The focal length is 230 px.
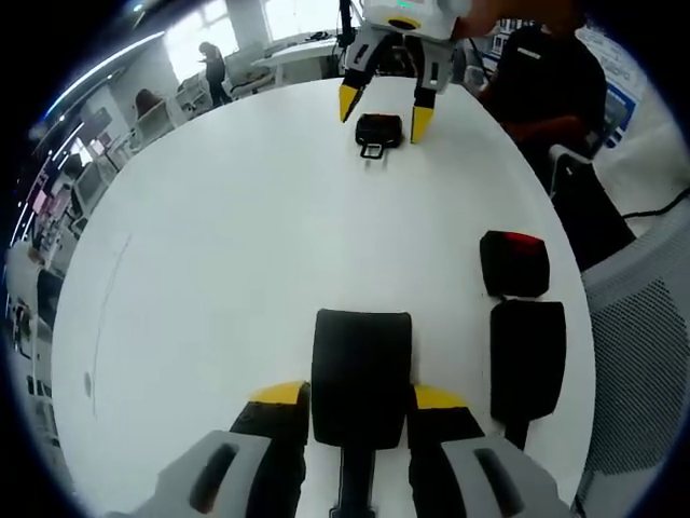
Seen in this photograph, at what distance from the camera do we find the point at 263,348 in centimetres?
13.9

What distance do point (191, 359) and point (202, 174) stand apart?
239mm

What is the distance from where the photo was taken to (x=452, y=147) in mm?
224

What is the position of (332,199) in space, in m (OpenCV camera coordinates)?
(-0.019, -0.067, 0.191)

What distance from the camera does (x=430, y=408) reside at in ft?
0.263

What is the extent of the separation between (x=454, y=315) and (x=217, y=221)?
22.2 centimetres

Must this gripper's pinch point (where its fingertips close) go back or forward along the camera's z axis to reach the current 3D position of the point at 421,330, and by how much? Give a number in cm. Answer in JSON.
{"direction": "forward", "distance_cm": 2.3}

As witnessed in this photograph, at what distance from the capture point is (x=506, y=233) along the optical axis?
0.134 metres

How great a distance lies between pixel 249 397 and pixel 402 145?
279 millimetres

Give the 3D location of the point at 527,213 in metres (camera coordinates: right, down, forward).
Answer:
(0.178, -0.065, 0.178)

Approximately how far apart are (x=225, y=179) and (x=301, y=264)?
0.164 m

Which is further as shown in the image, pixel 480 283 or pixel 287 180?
pixel 287 180

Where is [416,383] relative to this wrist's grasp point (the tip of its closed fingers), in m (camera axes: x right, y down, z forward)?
(0.034, 0.006, 0.009)

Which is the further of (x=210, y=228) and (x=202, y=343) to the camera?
(x=210, y=228)

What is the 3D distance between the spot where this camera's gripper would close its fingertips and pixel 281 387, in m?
0.043

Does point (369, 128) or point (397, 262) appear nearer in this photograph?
point (397, 262)

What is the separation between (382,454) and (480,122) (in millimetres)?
428

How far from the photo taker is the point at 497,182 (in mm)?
197

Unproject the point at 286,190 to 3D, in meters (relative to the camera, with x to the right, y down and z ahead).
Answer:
(-0.064, -0.082, 0.200)

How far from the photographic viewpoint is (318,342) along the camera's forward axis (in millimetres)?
116

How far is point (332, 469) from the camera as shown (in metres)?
0.103

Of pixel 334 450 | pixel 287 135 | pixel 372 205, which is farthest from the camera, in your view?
pixel 287 135

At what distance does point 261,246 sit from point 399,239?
0.358 feet

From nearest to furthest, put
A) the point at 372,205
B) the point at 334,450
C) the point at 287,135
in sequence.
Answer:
the point at 334,450
the point at 372,205
the point at 287,135

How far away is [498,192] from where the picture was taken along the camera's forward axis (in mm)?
190

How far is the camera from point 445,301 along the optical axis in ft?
0.478

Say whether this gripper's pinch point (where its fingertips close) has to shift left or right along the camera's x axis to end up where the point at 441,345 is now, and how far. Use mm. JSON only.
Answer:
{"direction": "right", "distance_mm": 52}
